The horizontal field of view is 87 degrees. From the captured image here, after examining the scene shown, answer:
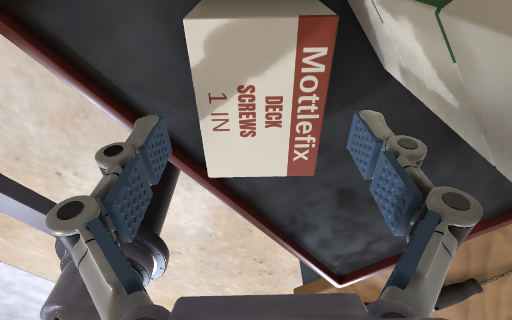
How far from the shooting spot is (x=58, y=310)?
0.331m

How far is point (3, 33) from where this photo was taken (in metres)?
0.165

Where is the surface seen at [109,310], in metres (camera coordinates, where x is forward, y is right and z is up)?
(0.069, -0.037, -0.038)

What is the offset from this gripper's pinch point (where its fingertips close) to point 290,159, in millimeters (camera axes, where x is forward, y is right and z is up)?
(30, 20, -11)

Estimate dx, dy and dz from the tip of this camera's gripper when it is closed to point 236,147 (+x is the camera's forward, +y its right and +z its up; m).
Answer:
(0.024, -0.013, -0.004)

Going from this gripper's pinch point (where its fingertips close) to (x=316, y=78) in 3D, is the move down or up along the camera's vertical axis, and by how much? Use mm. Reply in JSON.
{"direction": "up", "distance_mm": 30}

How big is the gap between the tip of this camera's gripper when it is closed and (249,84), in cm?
2.7

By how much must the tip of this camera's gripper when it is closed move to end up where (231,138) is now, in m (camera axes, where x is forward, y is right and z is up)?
(0.020, -0.016, 0.001)

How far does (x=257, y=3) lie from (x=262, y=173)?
99mm

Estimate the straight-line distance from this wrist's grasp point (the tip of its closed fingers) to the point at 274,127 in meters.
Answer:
0.019

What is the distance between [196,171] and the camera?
23.7 cm

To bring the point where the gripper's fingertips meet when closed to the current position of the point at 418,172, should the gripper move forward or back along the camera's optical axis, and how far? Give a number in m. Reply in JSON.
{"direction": "back", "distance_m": 0.040}

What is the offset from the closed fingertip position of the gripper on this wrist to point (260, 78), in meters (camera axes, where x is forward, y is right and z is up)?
(-0.002, 0.001, 0.029)

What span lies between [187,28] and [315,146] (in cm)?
9.4

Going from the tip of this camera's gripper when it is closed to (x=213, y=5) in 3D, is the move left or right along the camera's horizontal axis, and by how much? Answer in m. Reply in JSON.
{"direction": "left", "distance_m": 0.025}

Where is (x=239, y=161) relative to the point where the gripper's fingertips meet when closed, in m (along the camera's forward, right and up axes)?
(0.031, -0.012, -0.013)

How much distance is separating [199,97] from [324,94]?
6.6 cm

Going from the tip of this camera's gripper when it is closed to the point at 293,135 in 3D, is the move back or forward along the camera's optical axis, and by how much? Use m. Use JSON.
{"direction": "forward", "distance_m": 0.019}

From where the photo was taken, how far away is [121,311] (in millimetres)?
69

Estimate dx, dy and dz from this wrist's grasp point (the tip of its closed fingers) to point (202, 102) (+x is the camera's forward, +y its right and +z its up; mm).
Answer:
(6, -30, 19)
